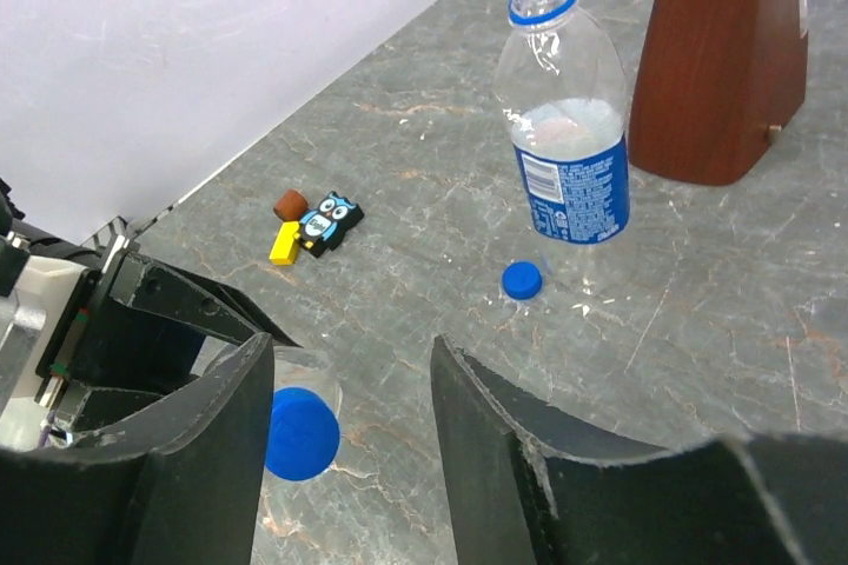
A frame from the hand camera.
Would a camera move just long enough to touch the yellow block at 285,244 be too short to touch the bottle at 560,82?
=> no
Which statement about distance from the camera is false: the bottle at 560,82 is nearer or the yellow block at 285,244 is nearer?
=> the yellow block is nearer
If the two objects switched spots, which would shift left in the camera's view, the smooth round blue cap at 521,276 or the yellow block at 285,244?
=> the smooth round blue cap
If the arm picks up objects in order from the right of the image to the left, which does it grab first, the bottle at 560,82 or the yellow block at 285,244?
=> the bottle
